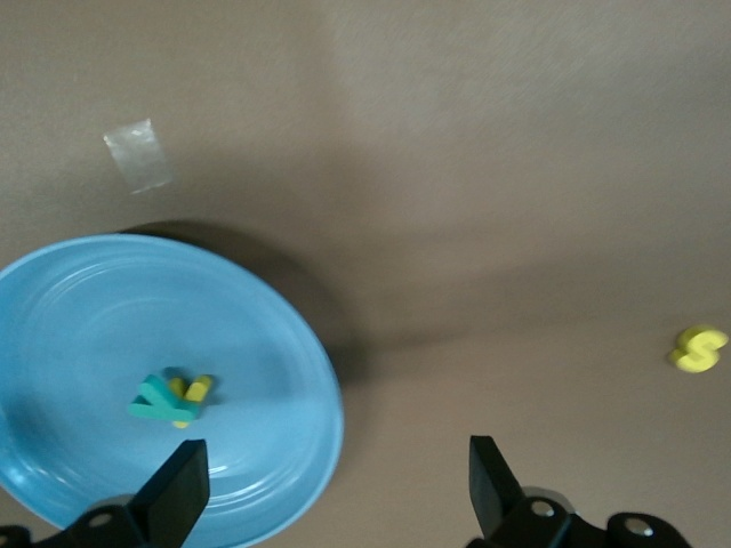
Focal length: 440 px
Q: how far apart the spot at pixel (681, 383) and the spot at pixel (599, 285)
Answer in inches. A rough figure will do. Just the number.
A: 3
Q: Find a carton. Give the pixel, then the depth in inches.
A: Not in the image.
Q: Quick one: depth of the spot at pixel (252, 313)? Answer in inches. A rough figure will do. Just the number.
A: 9
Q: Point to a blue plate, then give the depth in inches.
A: (91, 308), 9 in
